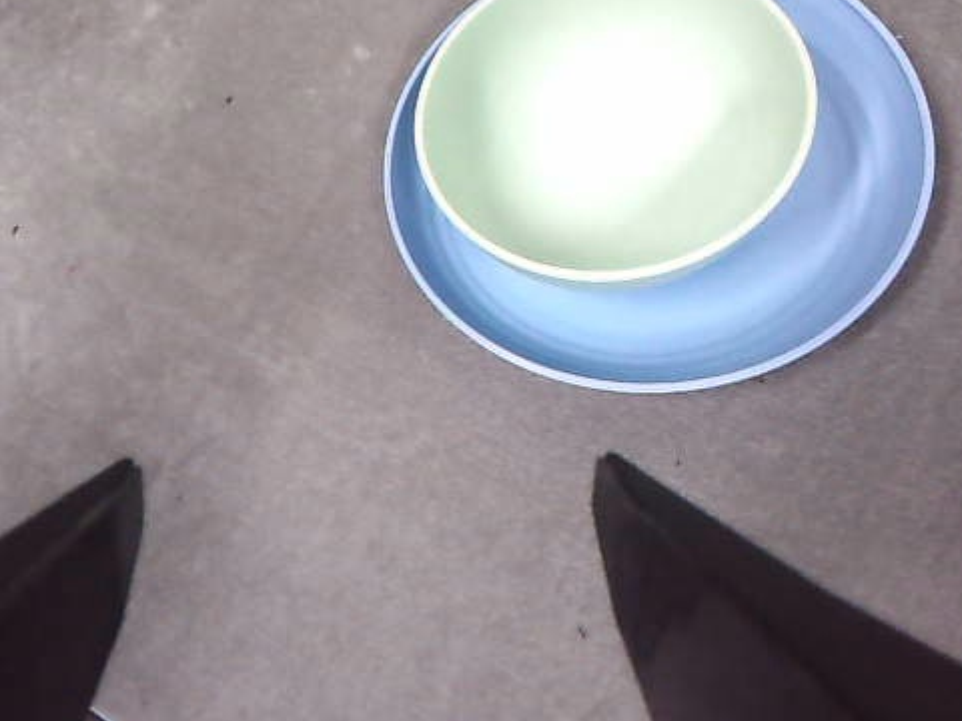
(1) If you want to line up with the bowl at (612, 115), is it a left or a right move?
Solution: Pretty sure it's right.
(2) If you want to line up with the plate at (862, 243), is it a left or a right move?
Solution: Pretty sure it's right.
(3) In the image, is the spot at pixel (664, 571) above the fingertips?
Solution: No.
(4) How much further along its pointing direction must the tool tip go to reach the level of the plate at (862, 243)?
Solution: 8.0 inches along the approach axis.
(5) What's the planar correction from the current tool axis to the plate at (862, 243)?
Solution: It's 7.0 inches to the right and 1.5 inches down in the gripper's frame.
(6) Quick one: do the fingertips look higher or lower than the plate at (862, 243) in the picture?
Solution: The fingertips are lower in the picture.
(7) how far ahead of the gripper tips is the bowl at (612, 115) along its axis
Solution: 11.0 inches or so.
